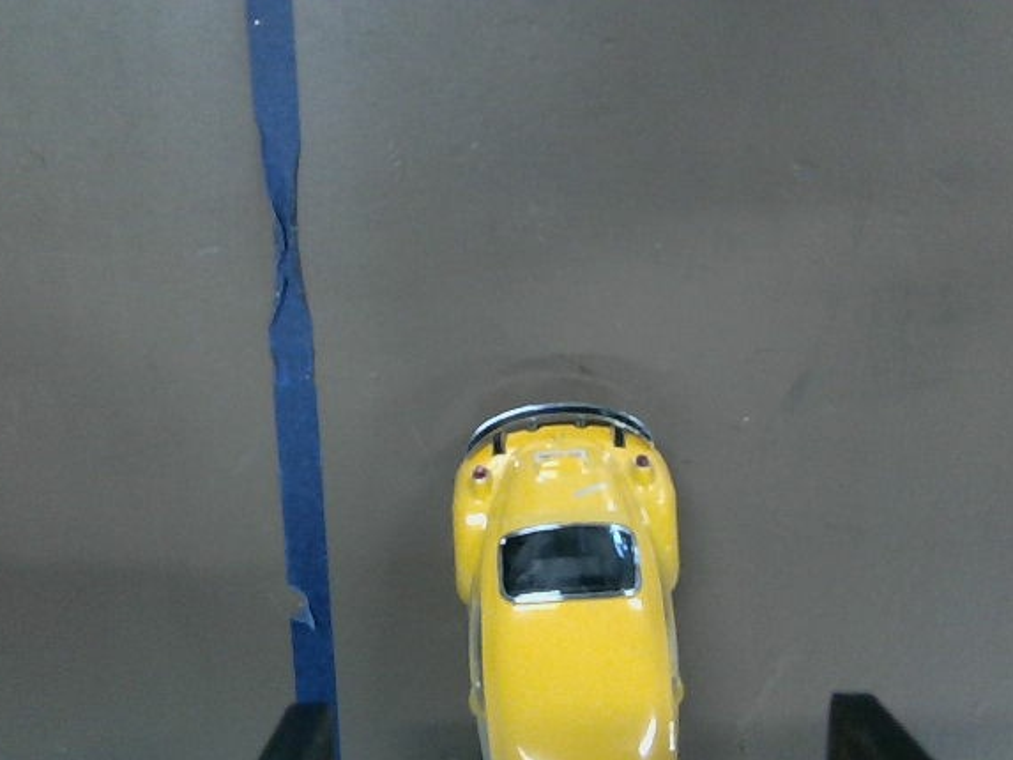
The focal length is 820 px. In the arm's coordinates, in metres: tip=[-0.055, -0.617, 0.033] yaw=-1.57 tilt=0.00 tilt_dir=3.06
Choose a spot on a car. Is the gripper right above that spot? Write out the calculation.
Car: at (564, 501)
Spot straight below the gripper: (574, 718)
Gap right in the image ≈ -0.001 m
Gap up in the image ≈ 0.041 m
Image right, in the arm's axes = (cos(yaw), sin(yaw)) = (cos(-1.57), sin(-1.57)) = (0.001, -1.000)
Image up, in the arm's axes = (-sin(yaw), cos(yaw)) = (1.000, 0.001)
Move = gap right × image right + gap up × image up = -0.001 × (0.001, -1.000) + 0.041 × (1.000, 0.001) = (0.041, 0.001) m
Target = tip + move = (-0.055, -0.617) + (0.041, 0.001) = (-0.014, -0.616) m
Distance to move = √(0.041² + 0.001²) = 0.041 m
Lined up (within 0.02 m)? 0.041 ≥ 0.02, so no
